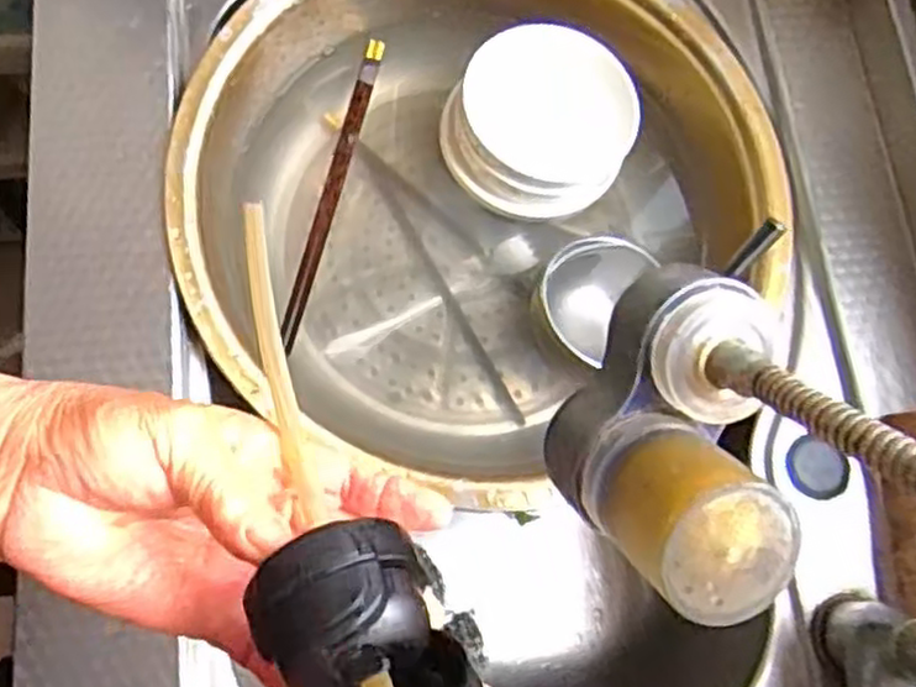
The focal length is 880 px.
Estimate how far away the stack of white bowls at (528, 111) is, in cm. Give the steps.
Edges: (439, 123), (640, 123)
Actual size ≈ 14.4 cm
Apparent size = 640 - 439 = 201 px
Depth = focal length × actual size / apparent size = 880 × 14.4 / 201 = 63.0 cm
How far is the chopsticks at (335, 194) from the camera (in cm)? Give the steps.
Edges: (379, 40), (283, 346)
Actual size ≈ 22.7 cm
Apparent size = √((379 - 283)² + (346 - 40)²) = 321 px
Depth = focal length × actual size / apparent size = 880 × 22.7 / 321 = 62.2 cm
